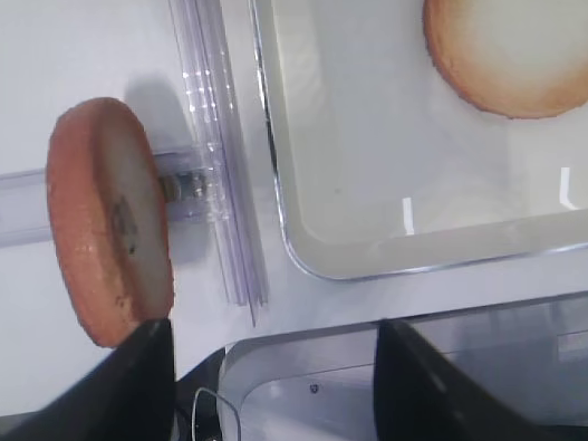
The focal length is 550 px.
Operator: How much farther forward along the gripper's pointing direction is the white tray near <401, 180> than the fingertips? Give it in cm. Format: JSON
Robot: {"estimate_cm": 15.3}
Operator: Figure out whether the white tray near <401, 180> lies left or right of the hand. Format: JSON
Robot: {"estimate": "right"}
